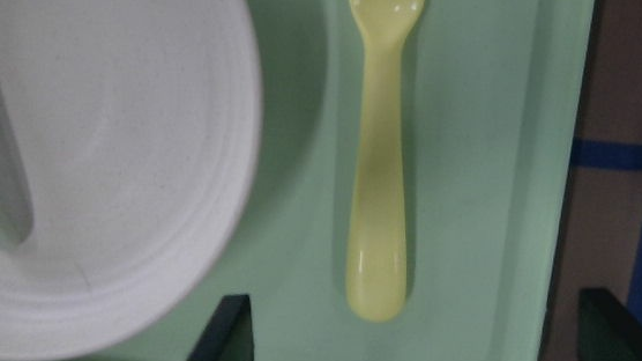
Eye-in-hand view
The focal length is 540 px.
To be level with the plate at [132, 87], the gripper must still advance 1.6 inches.
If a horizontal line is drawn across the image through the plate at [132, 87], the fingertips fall below it.
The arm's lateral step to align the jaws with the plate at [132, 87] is 3.9 inches to the left.
